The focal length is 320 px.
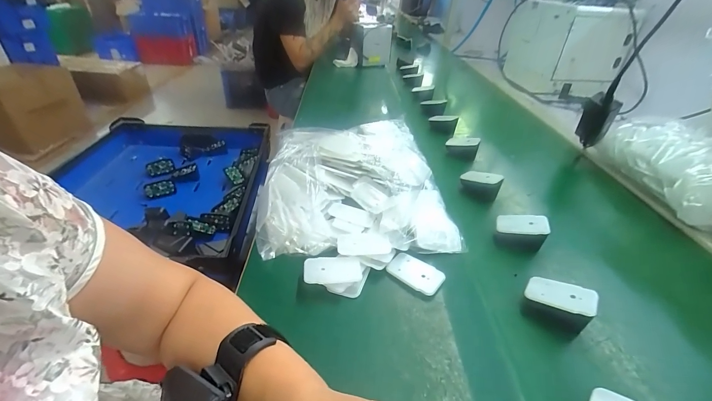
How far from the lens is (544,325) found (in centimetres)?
36.7

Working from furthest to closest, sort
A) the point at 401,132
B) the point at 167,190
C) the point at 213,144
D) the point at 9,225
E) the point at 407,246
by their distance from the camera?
the point at 213,144 > the point at 167,190 > the point at 401,132 > the point at 407,246 > the point at 9,225

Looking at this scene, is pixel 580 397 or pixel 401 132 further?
pixel 401 132

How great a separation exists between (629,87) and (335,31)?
869mm

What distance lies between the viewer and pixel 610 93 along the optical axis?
1.936 feet

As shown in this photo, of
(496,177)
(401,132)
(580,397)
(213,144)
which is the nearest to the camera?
(580,397)

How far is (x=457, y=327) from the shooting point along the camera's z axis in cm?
35.0

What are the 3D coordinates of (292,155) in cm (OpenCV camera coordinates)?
(-11.0, -7.7, 55.0)

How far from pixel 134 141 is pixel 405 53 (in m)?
1.166

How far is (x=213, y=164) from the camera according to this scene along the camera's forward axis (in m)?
0.939

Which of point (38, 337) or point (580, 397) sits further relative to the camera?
point (580, 397)

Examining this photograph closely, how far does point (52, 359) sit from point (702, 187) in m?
0.748

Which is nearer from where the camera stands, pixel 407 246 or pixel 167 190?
pixel 407 246

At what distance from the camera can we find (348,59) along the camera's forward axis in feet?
3.732

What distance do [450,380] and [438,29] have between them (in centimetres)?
193.5

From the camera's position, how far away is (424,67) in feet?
4.257

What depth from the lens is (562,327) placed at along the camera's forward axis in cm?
36.3

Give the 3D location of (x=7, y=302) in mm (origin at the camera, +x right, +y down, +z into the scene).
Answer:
(-179, 52, 164)

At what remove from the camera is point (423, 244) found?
430 millimetres

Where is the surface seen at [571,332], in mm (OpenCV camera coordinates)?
(243, 149, 360)

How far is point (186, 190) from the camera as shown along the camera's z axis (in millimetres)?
826

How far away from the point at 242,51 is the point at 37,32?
1002 millimetres

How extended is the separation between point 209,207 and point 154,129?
0.384 meters
